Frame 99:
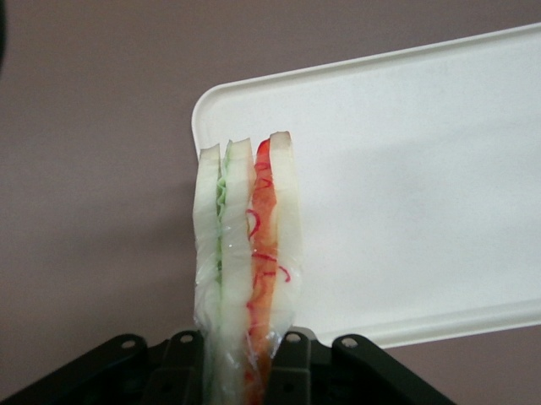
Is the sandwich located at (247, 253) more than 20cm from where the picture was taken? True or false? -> false
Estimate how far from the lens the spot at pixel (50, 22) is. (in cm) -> 29.6cm
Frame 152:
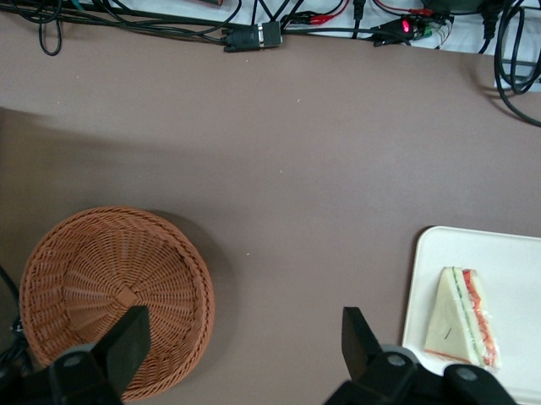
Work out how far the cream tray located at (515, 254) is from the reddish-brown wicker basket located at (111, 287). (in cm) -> 63.9cm
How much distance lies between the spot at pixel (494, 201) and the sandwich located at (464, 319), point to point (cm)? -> 19.4cm
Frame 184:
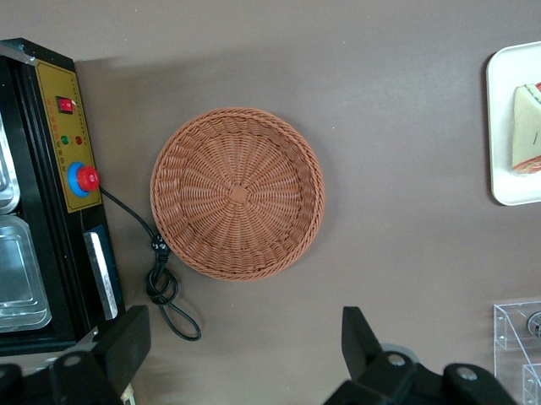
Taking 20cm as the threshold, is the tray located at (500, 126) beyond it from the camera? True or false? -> true
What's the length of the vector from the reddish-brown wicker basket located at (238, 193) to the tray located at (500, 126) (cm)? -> 46.5cm
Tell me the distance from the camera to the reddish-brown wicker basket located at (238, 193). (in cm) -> 58.1cm
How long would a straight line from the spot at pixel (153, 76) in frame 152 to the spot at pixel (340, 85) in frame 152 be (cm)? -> 29.4cm
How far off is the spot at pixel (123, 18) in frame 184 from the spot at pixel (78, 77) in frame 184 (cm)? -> 13.0cm
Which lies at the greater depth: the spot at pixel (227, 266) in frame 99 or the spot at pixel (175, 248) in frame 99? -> the spot at pixel (175, 248) in frame 99
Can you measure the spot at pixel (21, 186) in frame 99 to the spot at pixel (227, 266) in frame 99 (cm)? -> 28.9cm
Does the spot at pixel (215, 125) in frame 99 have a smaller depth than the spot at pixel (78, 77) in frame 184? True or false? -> true
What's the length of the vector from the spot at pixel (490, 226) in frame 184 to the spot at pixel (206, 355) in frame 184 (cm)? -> 59.6cm
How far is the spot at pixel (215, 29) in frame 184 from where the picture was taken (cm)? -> 55.1cm
